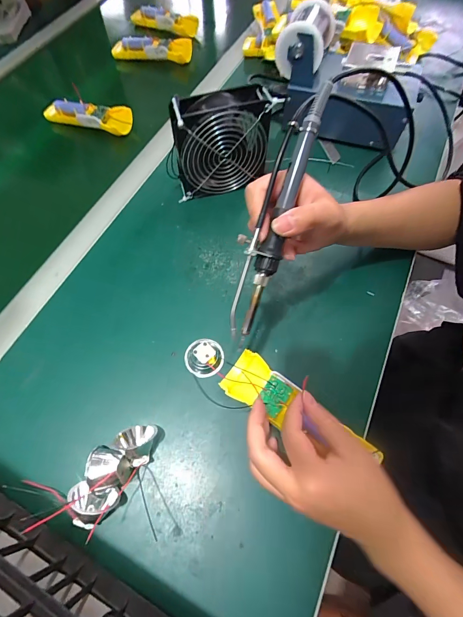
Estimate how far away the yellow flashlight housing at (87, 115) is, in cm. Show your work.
Edges: (42, 113), (133, 122)
Actual size across the view ~ 16.1 cm
Size in the image = sqrt((133 - 42)**2 + (122 - 113)**2) = 91 px
Focal length ~ 310 px
Distance from the camera = focal length * actual size / size in the image = 310 * 16.1 / 91 = 54.8 cm
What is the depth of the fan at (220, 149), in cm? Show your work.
Edges: (227, 88), (227, 193)
Actual size across the view ~ 14.3 cm
Size in the image = 193 - 88 = 105 px
Distance from the camera = focal length * actual size / size in the image = 310 * 14.3 / 105 = 42.2 cm
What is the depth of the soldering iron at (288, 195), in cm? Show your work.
Edges: (323, 83), (241, 336)
Actual size across the view ~ 21.3 cm
Size in the image = sqrt((323 - 241)**2 + (336 - 83)**2) = 266 px
Distance from the camera = focal length * actual size / size in the image = 310 * 21.3 / 266 = 24.8 cm
